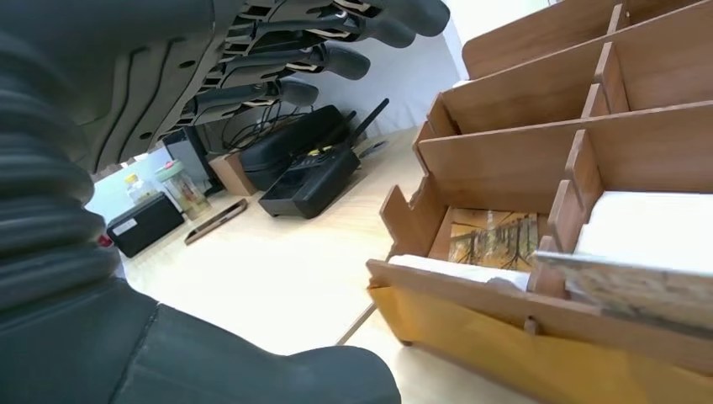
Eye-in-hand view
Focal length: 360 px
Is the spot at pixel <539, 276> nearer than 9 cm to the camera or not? No.
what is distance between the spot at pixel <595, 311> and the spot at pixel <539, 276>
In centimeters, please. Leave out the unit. 2.3
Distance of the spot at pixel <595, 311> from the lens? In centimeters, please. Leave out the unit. 10.8
